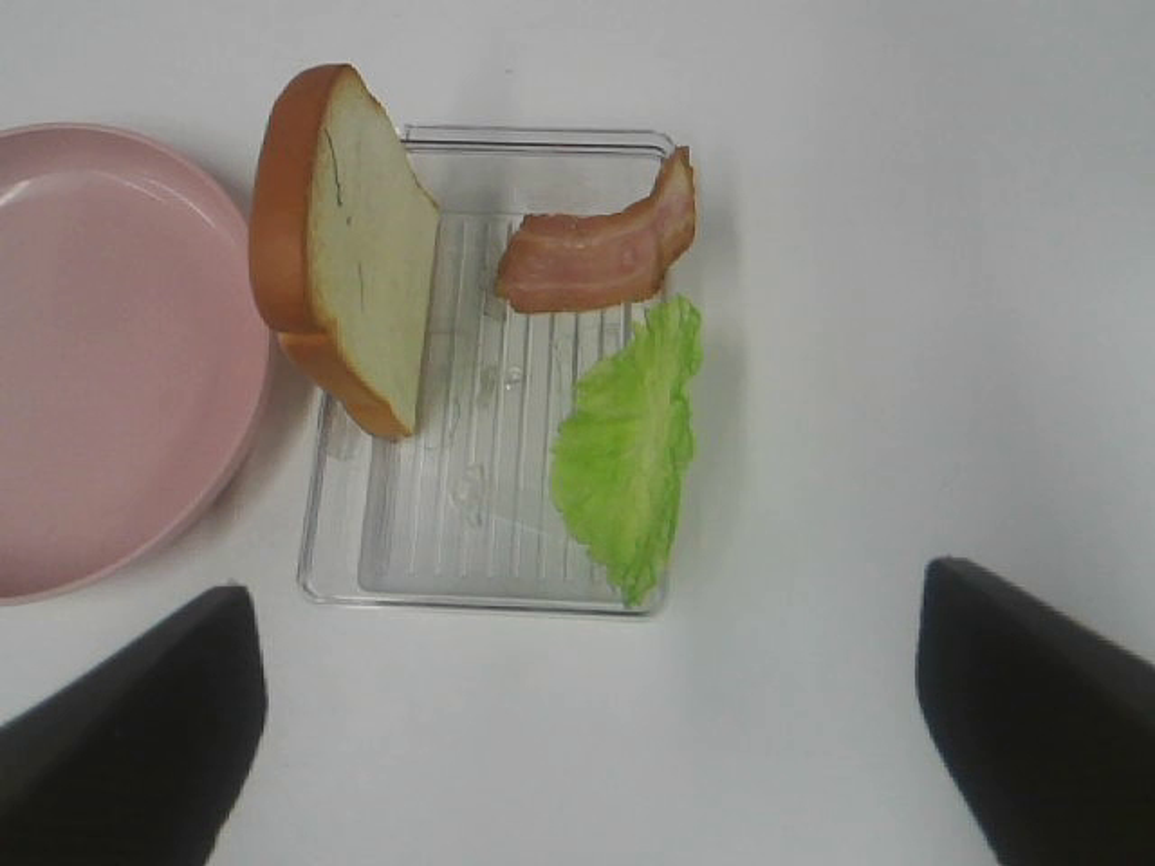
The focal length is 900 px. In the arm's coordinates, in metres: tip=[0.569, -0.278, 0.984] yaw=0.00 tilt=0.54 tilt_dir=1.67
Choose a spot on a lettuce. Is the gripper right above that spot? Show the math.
Lettuce: pixel (623, 450)
Where the gripper would land: (595, 584)
Gap right in the image ≈ 0.011 m
Gap up in the image ≈ 0.053 m
Image right, in the arm's axes = (cos(yaw), sin(yaw)) = (cos(0.00), sin(0.00)) = (1.000, 0.000)
Image up, in the arm's axes = (-sin(yaw), cos(yaw)) = (0.000, 1.000)
Move = gap right * image right + gap up * image up = 0.011 * (1.000, 0.000) + 0.053 * (0.000, 1.000) = (0.011, 0.053) m
New position = tip + move = (0.569, -0.278) + (0.011, 0.053) = (0.580, -0.225) m
Length of the move = sqrt(0.011^2 + 0.053^2) = 0.054 m
Lined up (within 0.02 m)? 0.054 >= 0.02, so no
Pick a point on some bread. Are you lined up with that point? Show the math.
Bread: pixel (343, 226)
Where the gripper would land: (595, 584)
Gap right in the image ≈ -0.081 m
Gap up in the image ≈ 0.116 m
Image right, in the arm's axes = (cos(yaw), sin(yaw)) = (cos(0.00), sin(0.00)) = (1.000, 0.000)
Image up, in the arm's axes = (-sin(yaw), cos(yaw)) = (0.000, 1.000)
Move = gap right * image right + gap up * image up = -0.081 * (1.000, 0.000) + 0.116 * (0.000, 1.000) = (-0.081, 0.116) m
New position = tip + move = (0.569, -0.278) + (-0.081, 0.116) = (0.488, -0.162) m
Length of the move = sqrt((-0.081)^2 + 0.116^2) = 0.141 m
Lined up (within 0.02 m)? 0.141 >= 0.02, so no
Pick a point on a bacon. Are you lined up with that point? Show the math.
Bacon: pixel (567, 262)
Where the gripper would land: (595, 584)
Gap right in the image ≈ -0.013 m
Gap up in the image ≈ 0.139 m
Image right, in the arm's axes = (cos(yaw), sin(yaw)) = (cos(0.00), sin(0.00)) = (1.000, 0.000)
Image up, in the arm's axes = (-sin(yaw), cos(yaw)) = (0.000, 1.000)
Move = gap right * image right + gap up * image up = -0.013 * (1.000, 0.000) + 0.139 * (0.000, 1.000) = (-0.013, 0.139) m
New position = tip + move = (0.569, -0.278) + (-0.013, 0.139) = (0.556, -0.139) m
Length of the move = sqrt((-0.013)^2 + 0.139^2) = 0.140 m
Lined up (within 0.02 m)? 0.140 >= 0.02, so no
